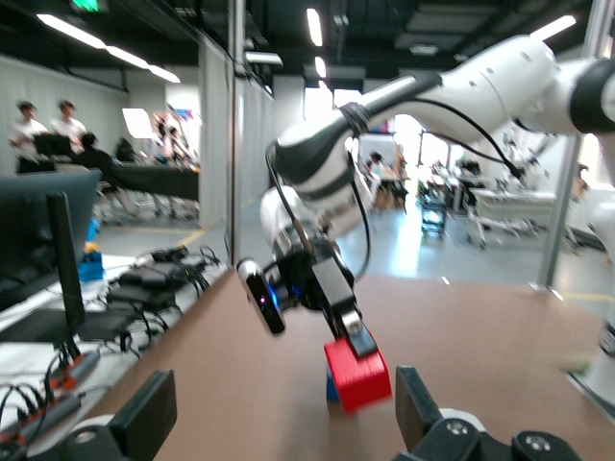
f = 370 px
Determine whether the point at x=276, y=204 is positioned at a distance of less than 140 centimeters from the camera. yes
What distance separates the point at x=455, y=133 from the camera, in centimetres? No need to be exact. Looks like 56 centimeters.
Judge whether the point at x=535, y=313 lies more than 54 centimeters away from the camera. yes
